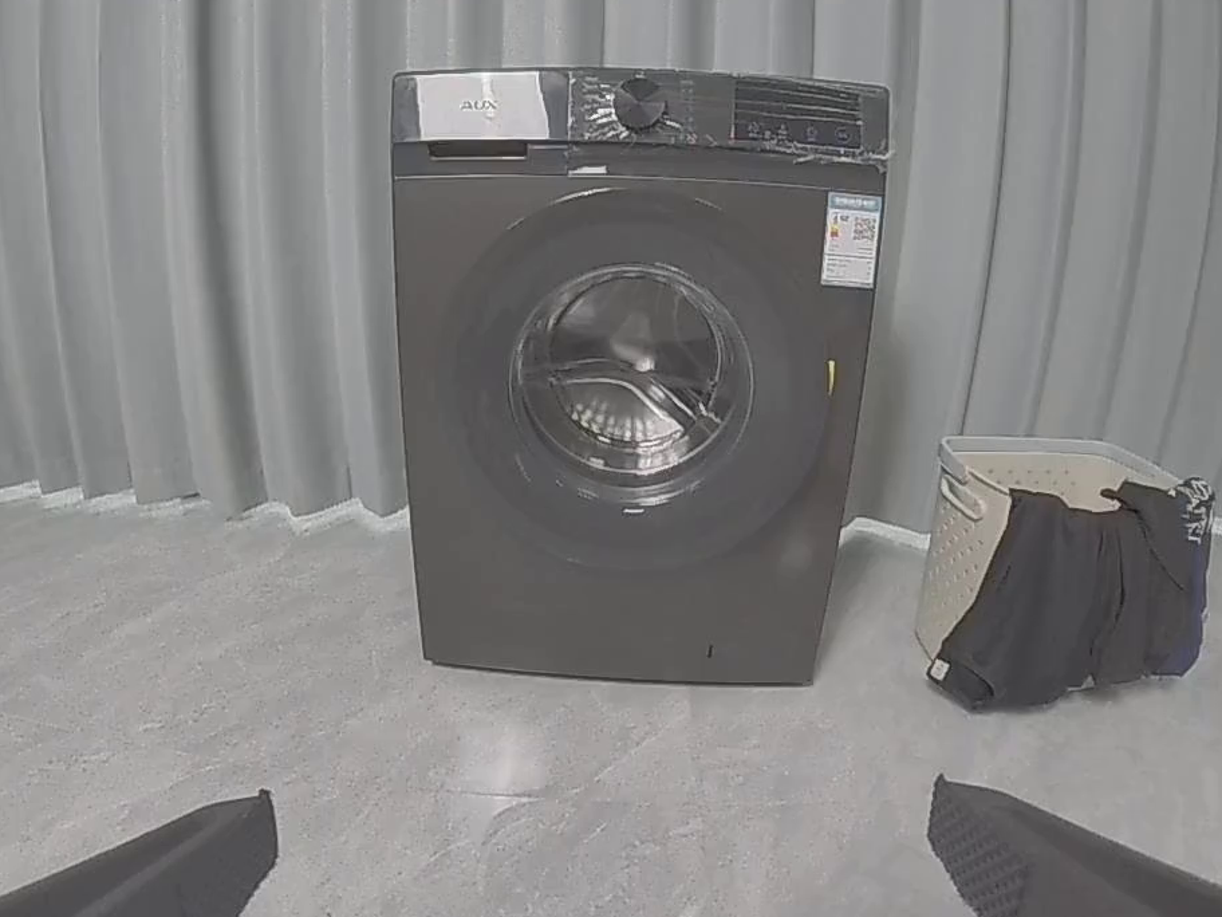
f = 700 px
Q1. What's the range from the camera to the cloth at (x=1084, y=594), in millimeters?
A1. 829 millimeters.

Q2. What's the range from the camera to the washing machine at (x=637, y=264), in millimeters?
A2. 805 millimeters.

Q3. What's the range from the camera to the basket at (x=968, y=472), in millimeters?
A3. 947 millimeters.

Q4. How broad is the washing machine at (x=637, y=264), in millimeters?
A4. It's about 587 millimeters across.

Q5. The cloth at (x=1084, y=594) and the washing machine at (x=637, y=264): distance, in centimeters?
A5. It's about 75.5 centimeters.

